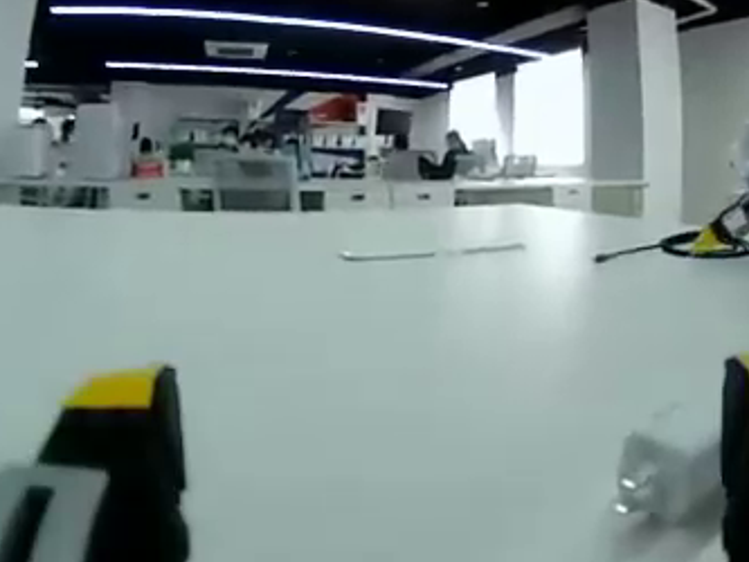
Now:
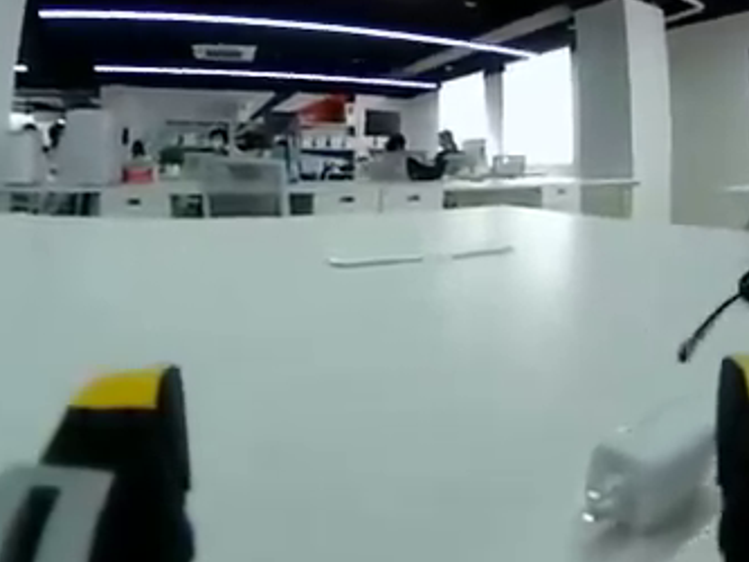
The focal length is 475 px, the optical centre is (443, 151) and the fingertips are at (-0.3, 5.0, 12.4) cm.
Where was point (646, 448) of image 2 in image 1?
[678, 437]
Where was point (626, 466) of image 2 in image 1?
[659, 454]
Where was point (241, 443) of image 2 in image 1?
[244, 437]
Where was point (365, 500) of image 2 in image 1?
[376, 496]
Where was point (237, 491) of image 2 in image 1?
[238, 486]
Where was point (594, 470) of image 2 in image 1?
[628, 459]
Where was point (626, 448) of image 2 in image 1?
[659, 436]
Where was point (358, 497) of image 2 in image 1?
[368, 494]
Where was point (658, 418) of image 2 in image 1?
[669, 414]
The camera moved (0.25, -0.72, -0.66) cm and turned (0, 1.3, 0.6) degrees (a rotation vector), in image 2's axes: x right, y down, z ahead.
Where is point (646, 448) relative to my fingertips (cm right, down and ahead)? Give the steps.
Match in image 1: (678, 437)
Lens distortion: too large to triangulate
Estimated depth ≈ 13.8 cm
Right of the camera ≈ 7.5 cm
Down from the camera ≈ 11.0 cm
Offset = (right, down, depth) - fingertips = (7.5, 11.0, 13.8) - (-0.3, 5.0, 12.4) = (7.8, 6.0, 1.4) cm
Between the fingers? no
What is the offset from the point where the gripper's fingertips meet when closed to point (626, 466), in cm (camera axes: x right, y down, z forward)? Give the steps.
Match in image 1: (659, 454)
Lens distortion: too large to triangulate
Estimated depth ≈ 13.4 cm
Right of the camera ≈ 6.6 cm
Down from the camera ≈ 11.4 cm
Offset = (right, down, depth) - fingertips = (6.6, 11.4, 13.4) - (-0.3, 5.0, 12.4) = (6.9, 6.4, 1.0) cm
Between the fingers? no
